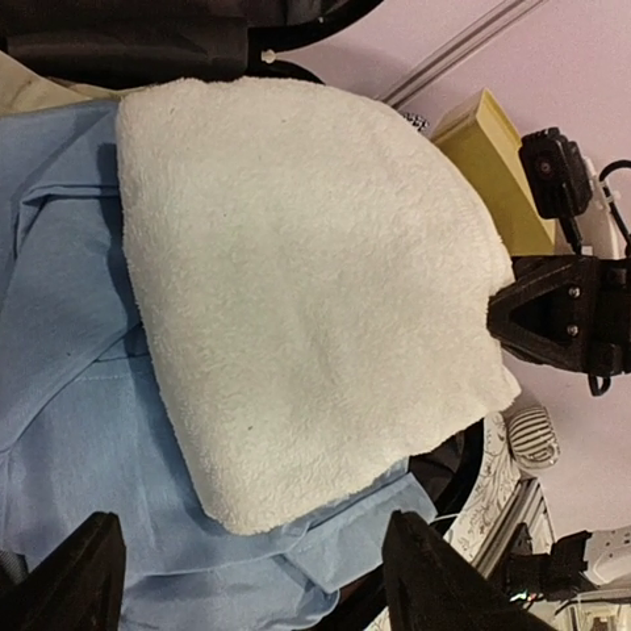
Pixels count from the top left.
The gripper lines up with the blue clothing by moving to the left.
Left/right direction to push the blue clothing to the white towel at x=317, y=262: right.
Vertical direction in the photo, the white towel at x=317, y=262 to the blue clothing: down.
